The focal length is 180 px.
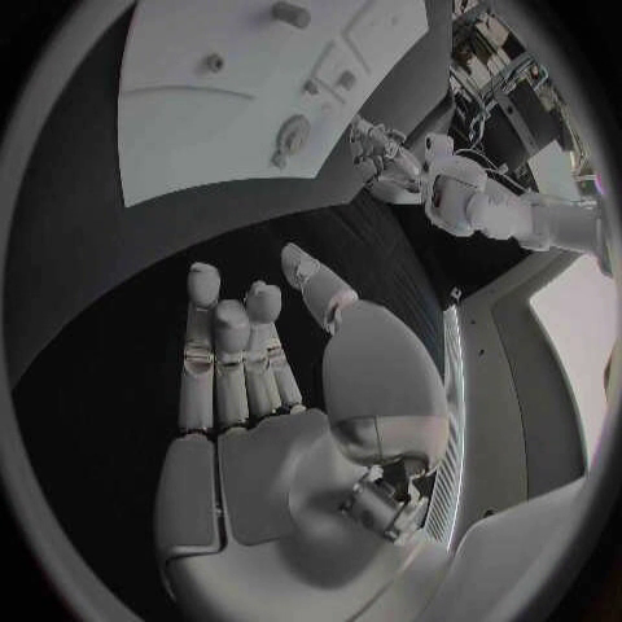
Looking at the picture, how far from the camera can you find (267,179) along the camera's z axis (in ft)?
0.974

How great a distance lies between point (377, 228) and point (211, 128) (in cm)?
168.7

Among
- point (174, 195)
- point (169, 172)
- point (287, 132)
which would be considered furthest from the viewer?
point (287, 132)

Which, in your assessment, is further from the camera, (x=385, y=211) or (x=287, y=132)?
(x=385, y=211)

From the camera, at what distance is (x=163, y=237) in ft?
0.683

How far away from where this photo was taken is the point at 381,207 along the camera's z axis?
1.669 metres

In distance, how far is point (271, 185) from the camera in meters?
0.321

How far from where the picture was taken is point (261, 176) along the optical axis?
27.0cm

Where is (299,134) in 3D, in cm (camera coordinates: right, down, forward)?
(-0.9, -22.2, 22.4)

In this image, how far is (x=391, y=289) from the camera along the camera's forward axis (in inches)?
59.68

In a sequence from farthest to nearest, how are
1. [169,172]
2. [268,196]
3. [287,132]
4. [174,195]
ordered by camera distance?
[268,196], [287,132], [174,195], [169,172]

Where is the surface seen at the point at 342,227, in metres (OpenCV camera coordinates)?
(0.291, -0.520, 1.299)

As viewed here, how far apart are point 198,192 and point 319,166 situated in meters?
0.285

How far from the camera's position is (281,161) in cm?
25.1

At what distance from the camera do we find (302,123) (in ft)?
0.703

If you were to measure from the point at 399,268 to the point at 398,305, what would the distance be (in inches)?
13.34

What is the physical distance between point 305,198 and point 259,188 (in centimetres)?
19.4

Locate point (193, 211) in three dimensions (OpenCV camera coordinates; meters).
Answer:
(-0.173, -0.123, 0.224)

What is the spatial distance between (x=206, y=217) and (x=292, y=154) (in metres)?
0.168

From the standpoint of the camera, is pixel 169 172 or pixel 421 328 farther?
pixel 421 328

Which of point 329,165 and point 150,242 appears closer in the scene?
point 150,242

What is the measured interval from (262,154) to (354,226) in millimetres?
1291

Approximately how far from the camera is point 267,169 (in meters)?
0.265
